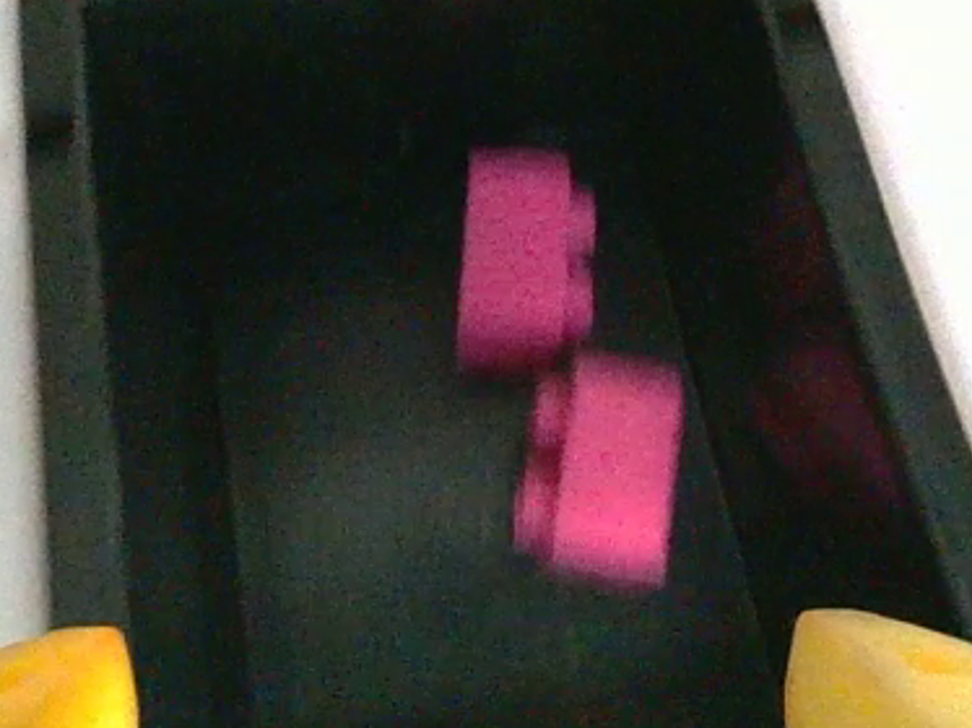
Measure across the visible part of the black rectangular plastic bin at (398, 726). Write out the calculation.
Real size: about 11.7 cm
Edges: (48, 487), (937, 368)
Size in the image = sqrt((937 - 48)^2 + (487 - 368)^2) = 897 px
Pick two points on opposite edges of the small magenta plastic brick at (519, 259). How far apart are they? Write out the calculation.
Real size: about 2.4 cm
Edges: (463, 259), (588, 259)
Size in the image = 588 - 463 = 125 px
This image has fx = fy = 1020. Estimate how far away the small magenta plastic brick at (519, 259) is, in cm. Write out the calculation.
Distance from the camera = focal length * real size / size in the image = 1020 * 2.4 / 125 = 19.6 cm
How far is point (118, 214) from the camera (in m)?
0.153
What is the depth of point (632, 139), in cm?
22.1
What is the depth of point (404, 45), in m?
0.180
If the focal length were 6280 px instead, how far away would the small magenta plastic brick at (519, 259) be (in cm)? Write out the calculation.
Distance from the camera = focal length * real size / size in the image = 6280 * 2.4 / 125 = 120.6 cm
